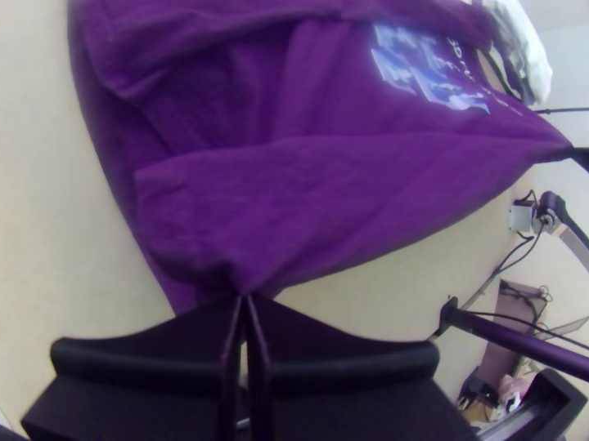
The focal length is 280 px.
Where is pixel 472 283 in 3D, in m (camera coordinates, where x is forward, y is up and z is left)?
(0.422, -0.107, -0.323)

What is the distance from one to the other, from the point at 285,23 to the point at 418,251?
0.29 metres

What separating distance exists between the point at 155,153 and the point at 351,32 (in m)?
0.24

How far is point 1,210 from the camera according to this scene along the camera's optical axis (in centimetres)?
12.5

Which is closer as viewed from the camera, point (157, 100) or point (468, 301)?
point (157, 100)

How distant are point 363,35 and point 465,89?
8.03 inches

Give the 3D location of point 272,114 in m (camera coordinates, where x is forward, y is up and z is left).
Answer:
(0.220, 0.087, 0.016)

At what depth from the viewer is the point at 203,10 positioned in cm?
18.2

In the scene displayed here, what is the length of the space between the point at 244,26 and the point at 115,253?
215 mm

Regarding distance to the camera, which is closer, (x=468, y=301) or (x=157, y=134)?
(x=157, y=134)

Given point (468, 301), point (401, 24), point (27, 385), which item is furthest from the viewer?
point (468, 301)

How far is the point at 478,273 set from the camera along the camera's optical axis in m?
0.43

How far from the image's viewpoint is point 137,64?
0.17 m

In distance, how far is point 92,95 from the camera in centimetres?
15.2

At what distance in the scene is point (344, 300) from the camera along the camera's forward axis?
27.7 centimetres

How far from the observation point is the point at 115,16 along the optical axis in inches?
5.94

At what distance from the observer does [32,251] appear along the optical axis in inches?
5.57

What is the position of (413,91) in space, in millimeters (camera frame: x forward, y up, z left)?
(295, 154, -150)

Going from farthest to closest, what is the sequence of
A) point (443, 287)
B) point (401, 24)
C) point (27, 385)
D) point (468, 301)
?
point (468, 301)
point (443, 287)
point (401, 24)
point (27, 385)

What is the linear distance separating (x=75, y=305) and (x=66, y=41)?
220mm

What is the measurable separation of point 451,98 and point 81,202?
1.457ft

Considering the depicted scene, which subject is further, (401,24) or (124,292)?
(401,24)

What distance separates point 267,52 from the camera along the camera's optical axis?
216 mm
